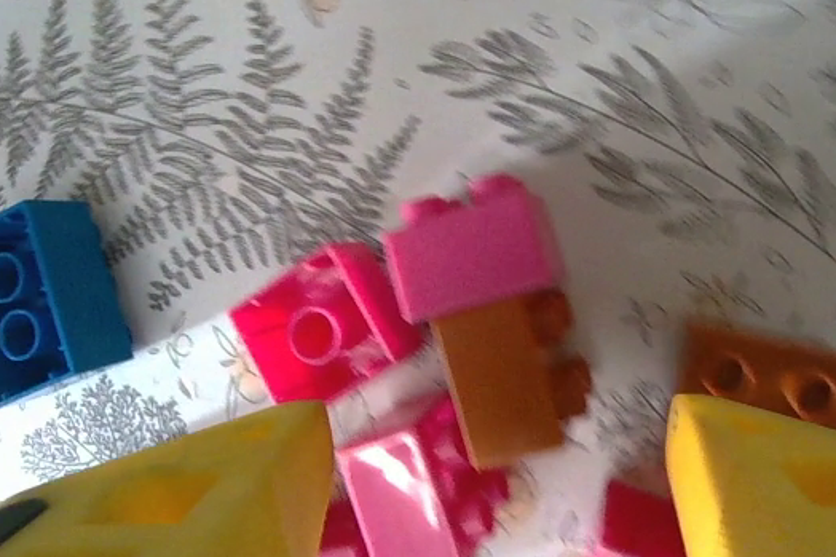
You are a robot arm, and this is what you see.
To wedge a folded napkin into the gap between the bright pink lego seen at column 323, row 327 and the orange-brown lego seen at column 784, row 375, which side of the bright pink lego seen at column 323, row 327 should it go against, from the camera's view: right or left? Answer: right
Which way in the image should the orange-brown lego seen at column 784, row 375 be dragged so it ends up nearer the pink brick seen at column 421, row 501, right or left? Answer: left
